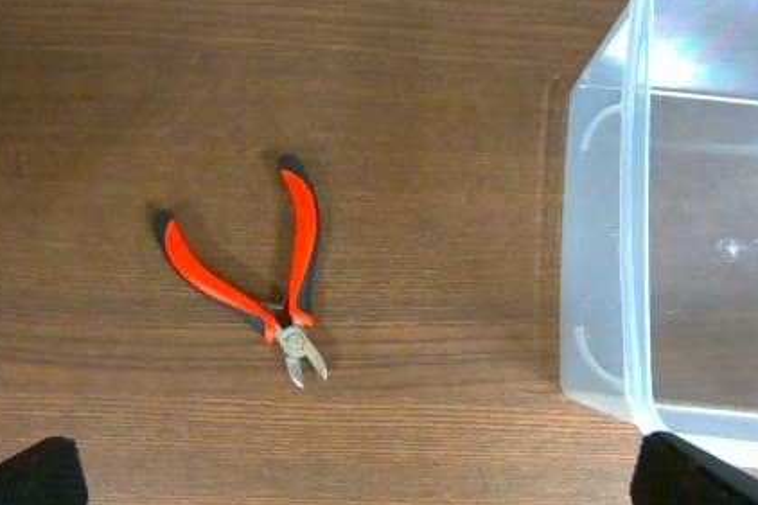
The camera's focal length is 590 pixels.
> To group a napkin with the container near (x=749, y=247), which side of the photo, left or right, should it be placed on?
Right
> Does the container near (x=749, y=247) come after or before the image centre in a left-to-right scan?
After
